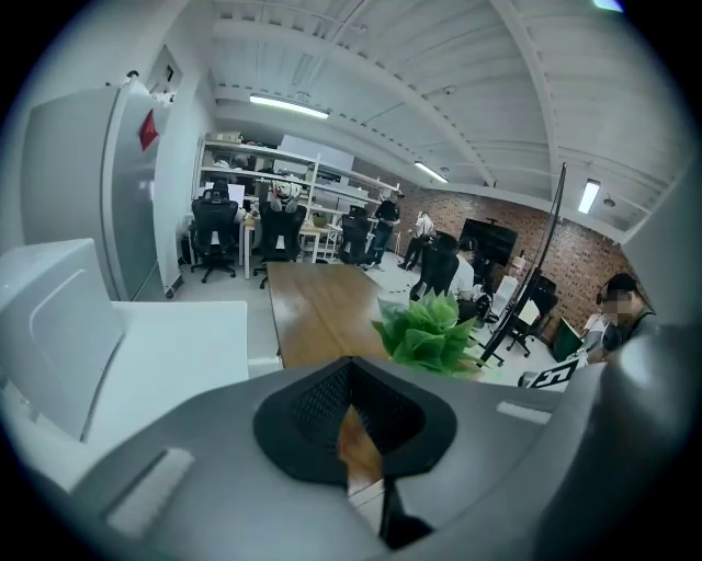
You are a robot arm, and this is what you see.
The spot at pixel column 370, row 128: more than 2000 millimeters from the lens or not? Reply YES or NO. YES
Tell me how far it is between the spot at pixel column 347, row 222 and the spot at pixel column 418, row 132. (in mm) 2498 millimeters
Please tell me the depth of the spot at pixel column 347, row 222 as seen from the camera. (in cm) 229.8 centimeters
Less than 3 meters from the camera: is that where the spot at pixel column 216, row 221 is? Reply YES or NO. YES
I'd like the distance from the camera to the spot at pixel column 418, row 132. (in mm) 2481 millimeters
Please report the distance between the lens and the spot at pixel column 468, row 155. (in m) 2.447 meters
